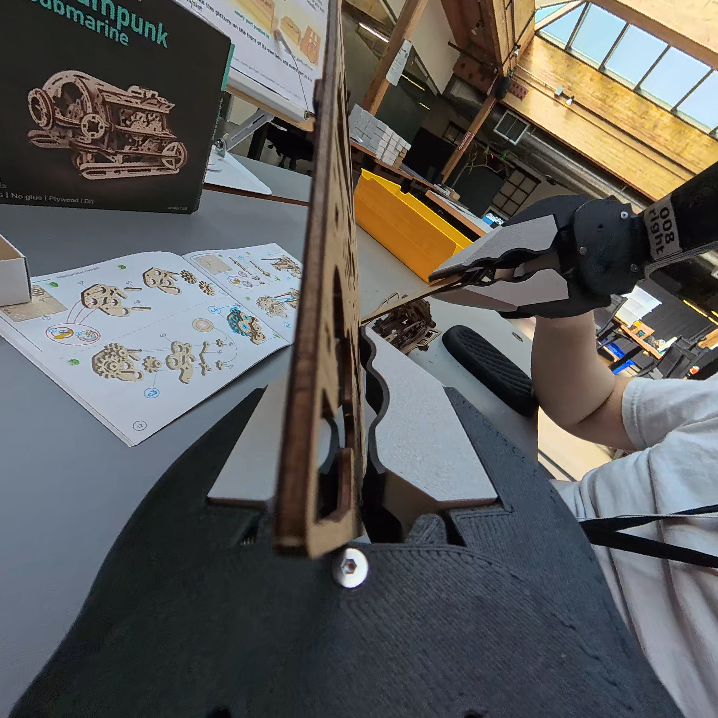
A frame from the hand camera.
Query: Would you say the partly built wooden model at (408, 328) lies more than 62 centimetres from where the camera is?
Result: No.
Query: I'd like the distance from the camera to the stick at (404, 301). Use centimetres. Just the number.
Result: 25.4
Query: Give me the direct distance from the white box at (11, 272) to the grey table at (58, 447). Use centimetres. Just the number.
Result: 10.6
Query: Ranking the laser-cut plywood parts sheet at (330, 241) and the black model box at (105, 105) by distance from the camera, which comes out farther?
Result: black model box
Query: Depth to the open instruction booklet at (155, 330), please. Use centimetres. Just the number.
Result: 21.8
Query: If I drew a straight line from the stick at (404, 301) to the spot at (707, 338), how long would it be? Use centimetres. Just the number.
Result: 626.7
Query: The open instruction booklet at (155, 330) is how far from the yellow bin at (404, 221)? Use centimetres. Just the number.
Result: 56.9
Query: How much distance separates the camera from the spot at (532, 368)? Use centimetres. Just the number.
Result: 42.5
